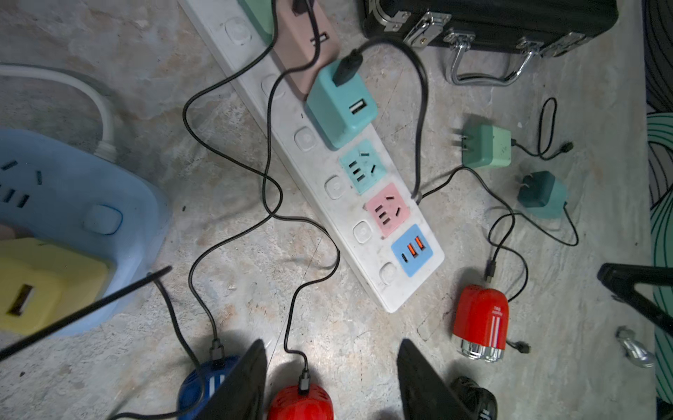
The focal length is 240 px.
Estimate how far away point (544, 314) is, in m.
0.310
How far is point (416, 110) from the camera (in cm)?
25.4
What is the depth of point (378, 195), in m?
0.203
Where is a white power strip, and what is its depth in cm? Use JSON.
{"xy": [218, 18], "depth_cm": 16.6}
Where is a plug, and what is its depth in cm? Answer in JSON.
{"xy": [342, 108], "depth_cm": 14.4}
